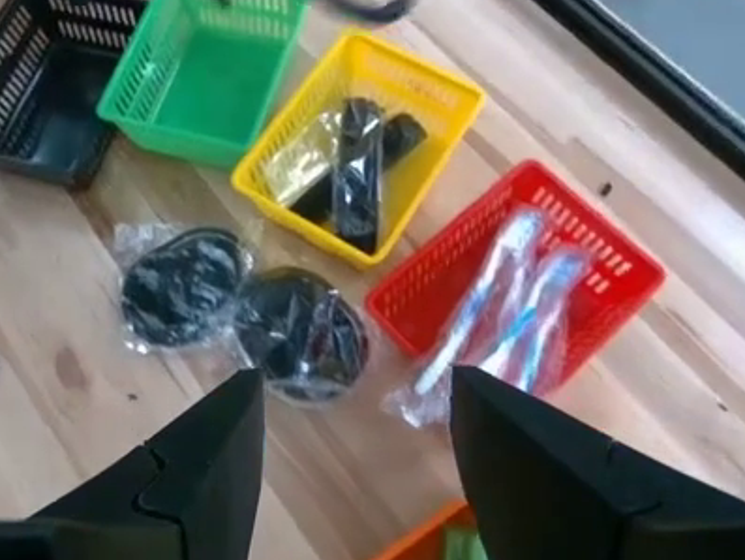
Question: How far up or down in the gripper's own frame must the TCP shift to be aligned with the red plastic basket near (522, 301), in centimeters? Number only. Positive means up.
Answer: -8.0

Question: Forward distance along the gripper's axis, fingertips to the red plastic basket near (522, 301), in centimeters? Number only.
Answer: 23.9

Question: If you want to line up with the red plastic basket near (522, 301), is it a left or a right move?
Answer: right

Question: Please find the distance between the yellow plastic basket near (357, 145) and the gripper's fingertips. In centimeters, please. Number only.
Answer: 35.0

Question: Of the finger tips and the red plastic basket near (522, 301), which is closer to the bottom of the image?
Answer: the finger tips

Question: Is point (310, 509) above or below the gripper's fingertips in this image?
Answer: below

